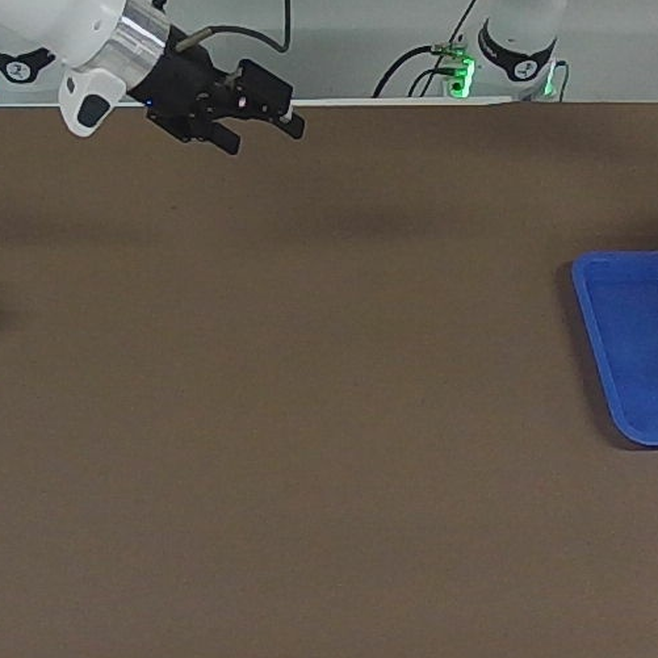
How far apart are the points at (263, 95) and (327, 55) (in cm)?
131.8
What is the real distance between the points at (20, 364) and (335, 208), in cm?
46.6
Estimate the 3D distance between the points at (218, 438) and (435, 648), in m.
0.315
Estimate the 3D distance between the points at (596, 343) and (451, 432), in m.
0.215
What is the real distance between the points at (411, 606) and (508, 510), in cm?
15.2
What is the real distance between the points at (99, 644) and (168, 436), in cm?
22.4
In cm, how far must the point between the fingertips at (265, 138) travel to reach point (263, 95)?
10.3
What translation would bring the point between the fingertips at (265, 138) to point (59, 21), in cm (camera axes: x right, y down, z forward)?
-15.7, -6.1, -19.8
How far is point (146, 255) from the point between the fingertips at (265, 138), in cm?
31.9
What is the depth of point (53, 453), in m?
0.913
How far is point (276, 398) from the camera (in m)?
0.959
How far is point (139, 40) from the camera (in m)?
0.664
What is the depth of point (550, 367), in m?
0.989
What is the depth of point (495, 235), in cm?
110.4
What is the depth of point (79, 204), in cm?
112.1
